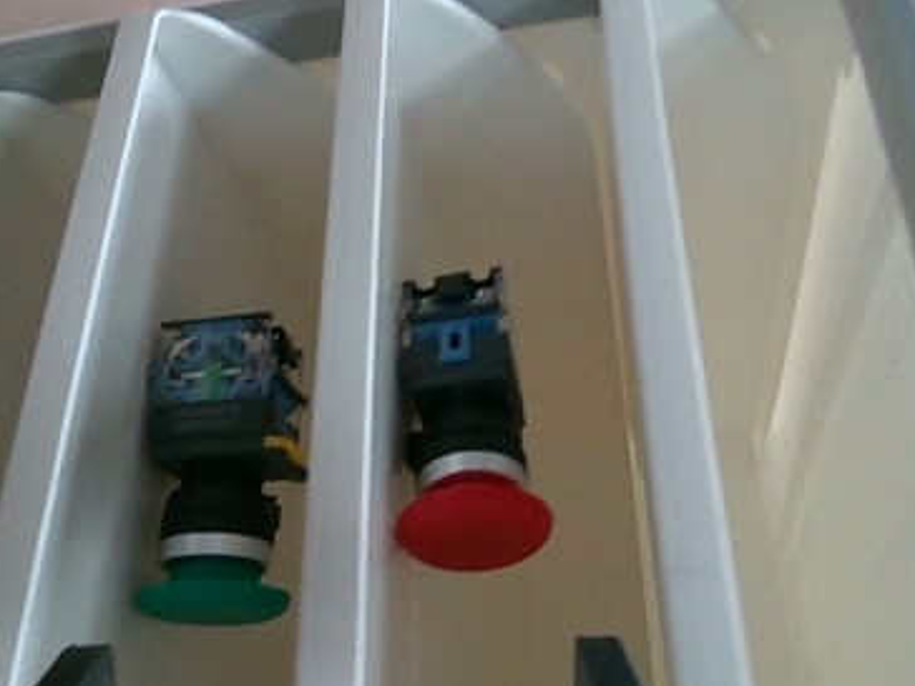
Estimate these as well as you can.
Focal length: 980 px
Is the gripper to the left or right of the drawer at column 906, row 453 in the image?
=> left
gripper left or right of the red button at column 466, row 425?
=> left
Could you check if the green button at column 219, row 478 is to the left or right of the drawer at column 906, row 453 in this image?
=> left
